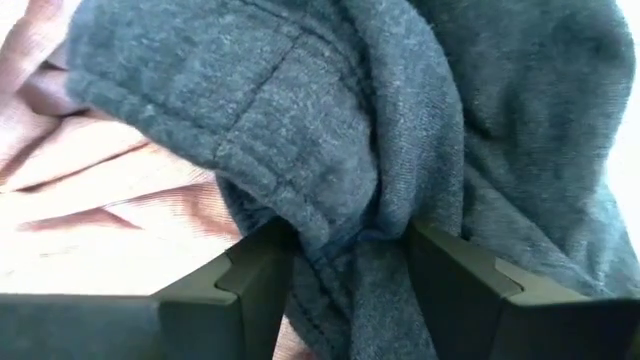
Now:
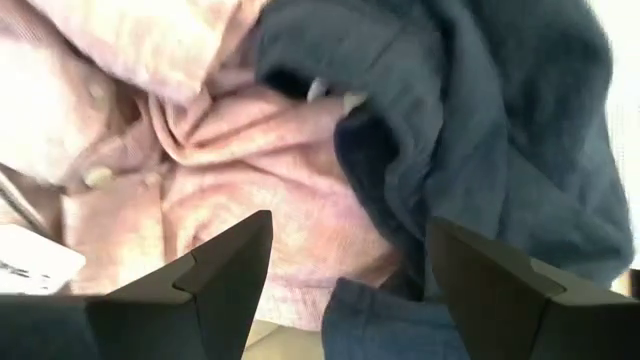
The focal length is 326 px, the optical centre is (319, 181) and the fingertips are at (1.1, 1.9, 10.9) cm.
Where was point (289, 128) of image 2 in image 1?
[163, 164]
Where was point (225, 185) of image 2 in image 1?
[77, 246]
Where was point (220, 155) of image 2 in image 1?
[60, 204]
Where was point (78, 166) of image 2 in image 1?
out of view
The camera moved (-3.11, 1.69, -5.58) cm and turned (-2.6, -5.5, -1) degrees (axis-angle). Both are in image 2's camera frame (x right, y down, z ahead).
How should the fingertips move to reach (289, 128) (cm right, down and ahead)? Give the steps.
In image 1: (163, 164)
Lens distortion: small
Without the rotation = (163, 164) rotated by (2.6, 5.5, 1) degrees = (200, 148)
Disparity in x = 200 - 289 = -89 px
Pixels from centre = 200 - 319 = -119 px
Depth = (focal length * move right - pixels from centre * move ahead) / disparity = (326 * (-3.11) - (-119) * (-5.58)) / (-89) = (-1013.86 - 664.02) / (-89) = -1677.88 / (-89) = 18.9 cm
Right of the camera = (x - centre x) * depth / focal length = (289 - 319) * 18.9 / 326 = -1.7 cm
Down from the camera = (y - centre y) * depth / focal length = (128 - 181) * 18.9 / 326 = -3.1 cm
Offset = (right, down, depth) - fingertips = (-1.7, -3.1, 18.9) - (1.1, 1.9, 10.9) = (-2.8, -5.0, 8.0) cm
Between the fingers? no
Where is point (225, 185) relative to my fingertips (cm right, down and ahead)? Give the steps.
In image 1: (77, 246)
Lens distortion: small
Without the rotation = (77, 246) rotated by (2.6, 5.5, 1) degrees = (123, 224)
Disparity in x = 123 - 225 = -102 px
Pixels from centre = 123 - 319 = -196 px
Depth = (focal length * move right - pixels from centre * move ahead) / disparity = (326 * (-3.11) - (-196) * (-5.58)) / (-102) = (-1013.86 - 1093.68) / (-102) = -2107.54 / (-102) = 20.7 cm
Right of the camera = (x - centre x) * depth / focal length = (225 - 319) * 20.7 / 326 = -6.0 cm
Down from the camera = (y - centre y) * depth / focal length = (185 - 181) * 20.7 / 326 = 0.3 cm
Offset = (right, down, depth) - fingertips = (-6.0, 0.3, 20.7) - (1.1, 1.9, 10.9) = (-7.1, -1.6, 9.8) cm
Between the fingers? no
